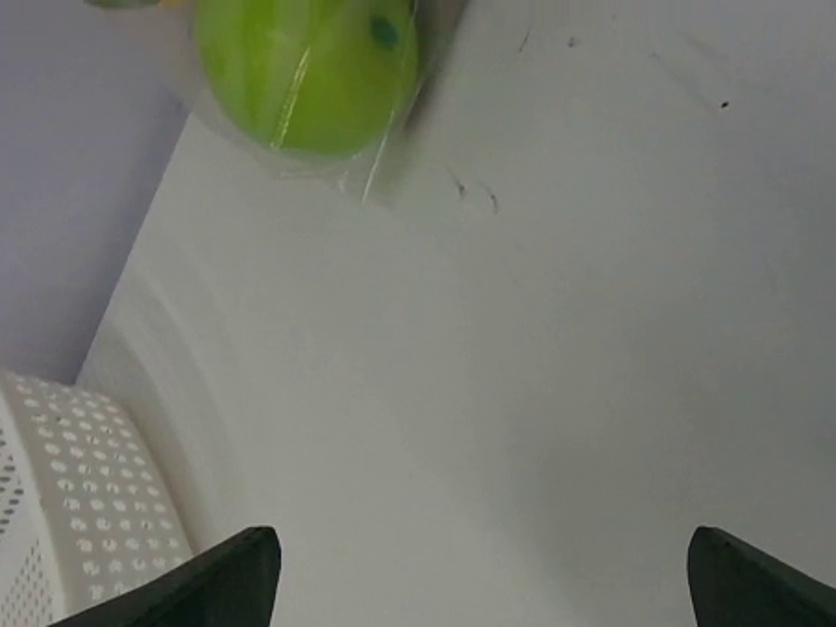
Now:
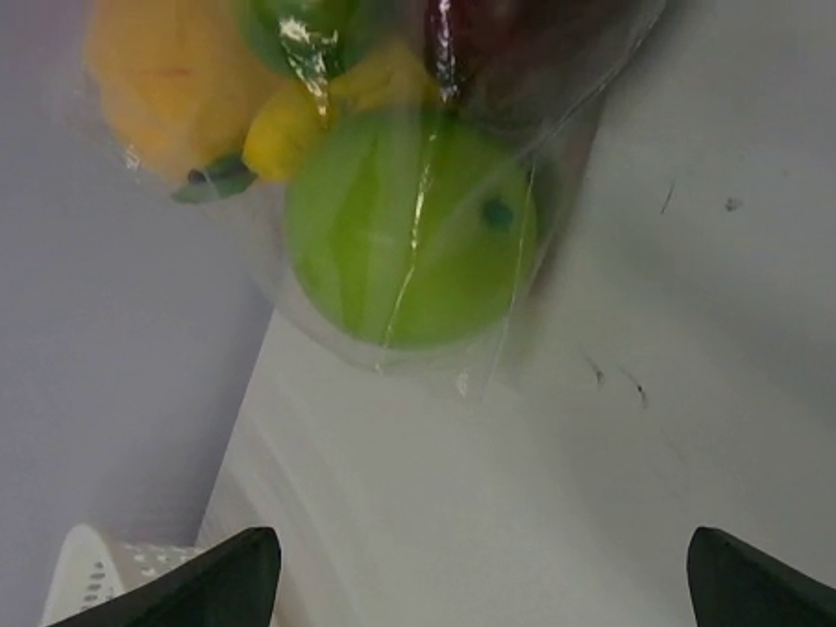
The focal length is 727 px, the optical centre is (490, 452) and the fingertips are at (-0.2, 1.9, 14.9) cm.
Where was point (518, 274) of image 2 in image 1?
[399, 94]
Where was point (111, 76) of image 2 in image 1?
out of view
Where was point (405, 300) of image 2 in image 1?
[298, 101]
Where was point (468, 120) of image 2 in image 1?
out of view
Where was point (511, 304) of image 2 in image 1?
[390, 119]
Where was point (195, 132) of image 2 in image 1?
out of view
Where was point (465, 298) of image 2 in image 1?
[349, 106]
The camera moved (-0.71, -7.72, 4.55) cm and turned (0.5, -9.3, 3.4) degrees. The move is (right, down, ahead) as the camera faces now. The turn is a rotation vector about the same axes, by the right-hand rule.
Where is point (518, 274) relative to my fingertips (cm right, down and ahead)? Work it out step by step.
In image 1: (399, 94)
Lens distortion: small
Without the rotation = (399, 94) rotated by (-0.5, 9.3, -3.4) degrees = (497, 108)
Shift in y = 108 - 274 = -166 px
Pixels from centre = 108 - 452 = -344 px
Depth = (focal length * move down - pixels from centre * move ahead) / shift = (727 * (-7.72) - (-344) * 4.55) / (-166) = (-5612.44 - (-1565.2)) / (-166) = -4047.24 / (-166) = 24.4 cm
Right of the camera = (x - centre x) * depth / focal length = (518 - 490) * 24.4 / 727 = 0.9 cm
Down from the camera = (y - centre y) * depth / focal length = (274 - 452) * 24.4 / 727 = -6.0 cm
From the fingertips = (right, down, depth) - fingertips = (0.9, -6.0, 24.4) - (-0.2, 1.9, 14.9) = (1.1, -7.9, 9.5) cm
Between the fingers? no
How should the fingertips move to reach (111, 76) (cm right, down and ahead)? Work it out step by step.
In image 1: out of view, so can't triangulate
Depth by eye ≈ 25.5 cm
Right of the camera ≈ -13.5 cm
Down from the camera ≈ -13.4 cm
From the fingertips = (right, down, depth) - fingertips = (-13.5, -13.4, 25.5) - (-0.2, 1.9, 14.9) = (-13.3, -15.3, 10.6) cm
Between the fingers? no
